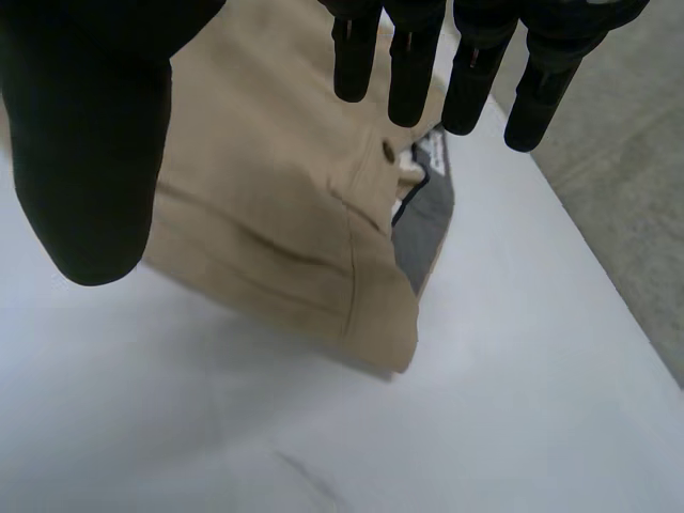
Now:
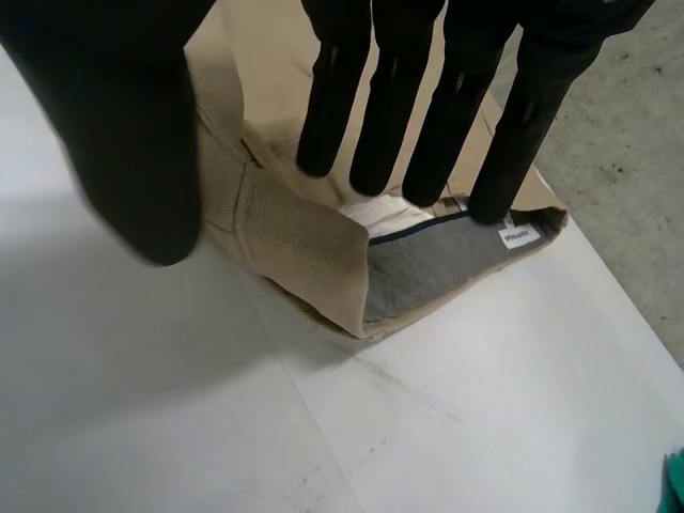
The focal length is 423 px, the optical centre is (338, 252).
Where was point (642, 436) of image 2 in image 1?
out of view
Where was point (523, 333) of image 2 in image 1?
[528, 475]
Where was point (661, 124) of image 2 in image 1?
out of view
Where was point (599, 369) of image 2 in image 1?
out of view
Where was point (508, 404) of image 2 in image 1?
out of view
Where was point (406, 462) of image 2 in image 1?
out of view
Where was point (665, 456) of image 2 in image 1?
out of view
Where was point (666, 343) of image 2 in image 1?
out of view
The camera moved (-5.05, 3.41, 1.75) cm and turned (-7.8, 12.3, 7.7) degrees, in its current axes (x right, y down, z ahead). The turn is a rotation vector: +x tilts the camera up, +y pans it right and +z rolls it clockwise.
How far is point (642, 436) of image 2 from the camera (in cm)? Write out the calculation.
In image 1: out of view, so can't triangulate
Estimated depth ~ 32.7 cm
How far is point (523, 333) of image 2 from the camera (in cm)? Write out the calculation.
In image 1: (528, 475)
Lens distortion: small
Without the rotation = (528, 475) rotated by (7.8, -12.3, -7.7) degrees = (441, 375)
Parallax in x = 441 - 523 = -82 px
Pixels from centre = 441 - 338 = 103 px
Depth = (focal length * move right - pixels from centre * move ahead) / parallax = (423 * (-5.05) - 103 * 1.75) / (-82) = (-2136.15 - 180.25) / (-82) = -2316.4 / (-82) = 28.2 cm
